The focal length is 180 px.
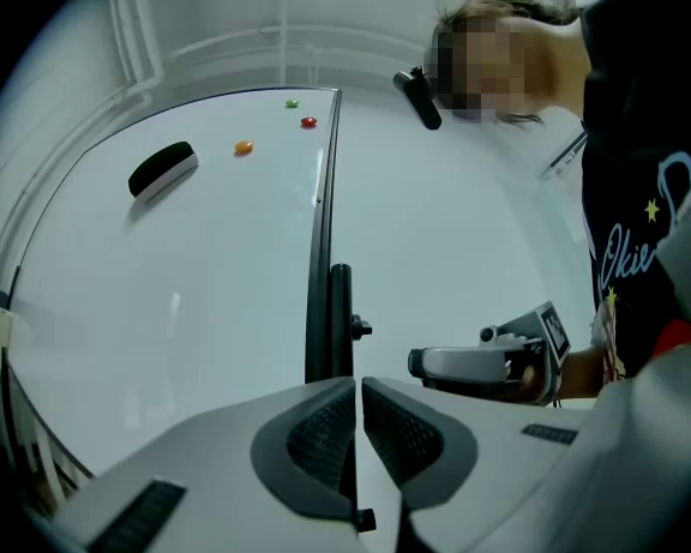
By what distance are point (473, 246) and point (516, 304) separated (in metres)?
0.298

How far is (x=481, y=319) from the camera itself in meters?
0.509

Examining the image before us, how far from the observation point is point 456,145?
937 mm

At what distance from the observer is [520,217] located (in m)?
0.745

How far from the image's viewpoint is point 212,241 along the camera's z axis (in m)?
0.518

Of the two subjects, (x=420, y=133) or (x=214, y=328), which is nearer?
(x=214, y=328)

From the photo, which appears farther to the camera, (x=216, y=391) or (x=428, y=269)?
(x=428, y=269)

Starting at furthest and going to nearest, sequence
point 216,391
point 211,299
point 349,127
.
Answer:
1. point 349,127
2. point 211,299
3. point 216,391

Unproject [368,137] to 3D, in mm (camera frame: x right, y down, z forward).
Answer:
(114, -746, 835)

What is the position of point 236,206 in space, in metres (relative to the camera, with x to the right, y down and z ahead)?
(-0.384, -0.248, 0.576)

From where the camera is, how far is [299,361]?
1.342ft

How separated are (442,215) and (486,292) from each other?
1.145 feet

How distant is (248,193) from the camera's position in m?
0.602

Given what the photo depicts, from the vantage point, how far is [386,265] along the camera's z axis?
0.551 meters

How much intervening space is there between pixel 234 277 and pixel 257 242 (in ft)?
0.410

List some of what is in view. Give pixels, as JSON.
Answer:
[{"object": "post", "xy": [340, 317]}, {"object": "black eraser", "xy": [161, 169]}]

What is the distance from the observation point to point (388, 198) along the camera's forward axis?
26.10 inches

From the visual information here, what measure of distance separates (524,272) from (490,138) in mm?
1423
